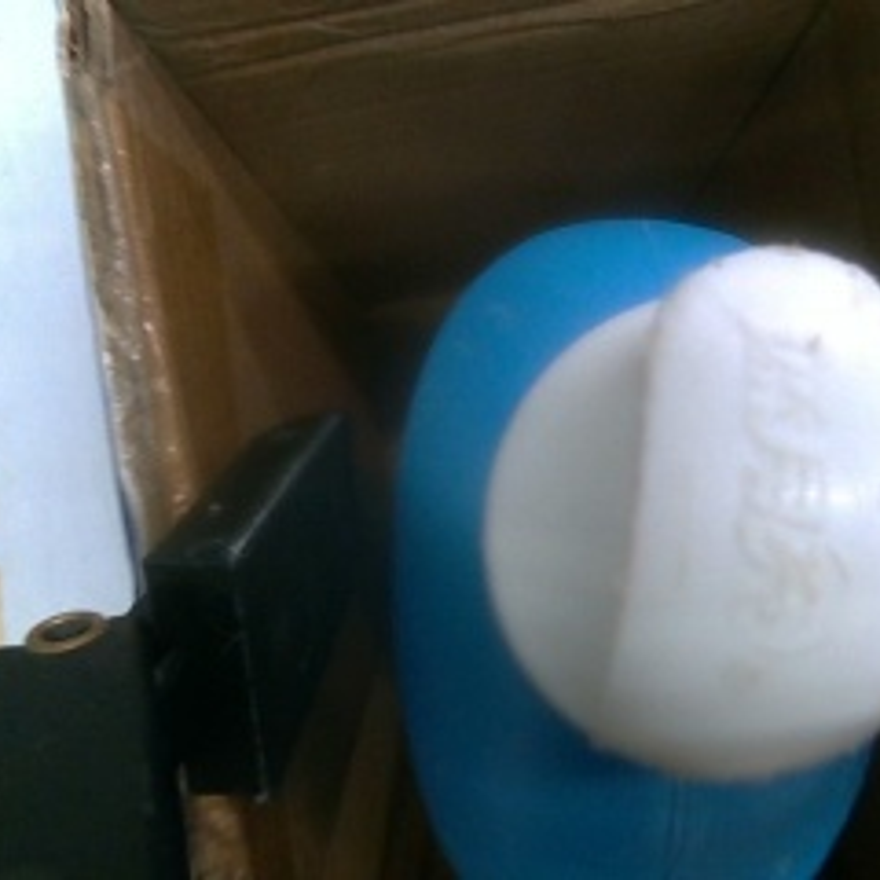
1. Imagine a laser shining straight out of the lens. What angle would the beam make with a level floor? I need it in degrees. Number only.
81
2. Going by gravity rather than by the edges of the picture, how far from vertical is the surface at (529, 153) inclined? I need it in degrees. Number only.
2
